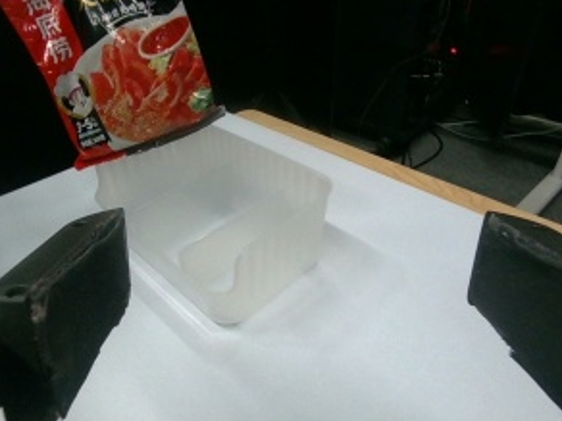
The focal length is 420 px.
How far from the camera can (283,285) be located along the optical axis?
0.386 m

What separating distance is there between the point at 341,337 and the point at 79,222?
0.298 meters

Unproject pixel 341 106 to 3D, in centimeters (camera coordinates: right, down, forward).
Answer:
(24.6, -42.6, 173.6)

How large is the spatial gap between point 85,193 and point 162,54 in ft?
0.868

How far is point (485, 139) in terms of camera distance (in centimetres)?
188.7

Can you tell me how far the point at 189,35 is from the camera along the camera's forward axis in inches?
14.00

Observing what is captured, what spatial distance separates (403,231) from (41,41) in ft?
1.264

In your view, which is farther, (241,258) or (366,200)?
(366,200)

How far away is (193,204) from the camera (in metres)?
0.445

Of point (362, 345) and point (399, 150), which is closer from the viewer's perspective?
point (362, 345)

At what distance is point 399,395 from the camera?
30.8cm

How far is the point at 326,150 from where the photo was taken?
62.6 cm

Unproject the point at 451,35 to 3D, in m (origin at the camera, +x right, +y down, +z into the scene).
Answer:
(0.708, -0.731, 1.784)

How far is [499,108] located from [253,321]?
5.366ft

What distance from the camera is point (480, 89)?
1.901m

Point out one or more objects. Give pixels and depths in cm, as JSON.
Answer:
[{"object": "box", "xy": [283, 233], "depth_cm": 33.9}, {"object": "packet", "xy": [114, 64], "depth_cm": 34.2}]

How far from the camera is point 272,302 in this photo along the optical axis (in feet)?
1.245

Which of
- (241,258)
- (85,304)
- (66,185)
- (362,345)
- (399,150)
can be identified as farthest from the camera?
(399,150)
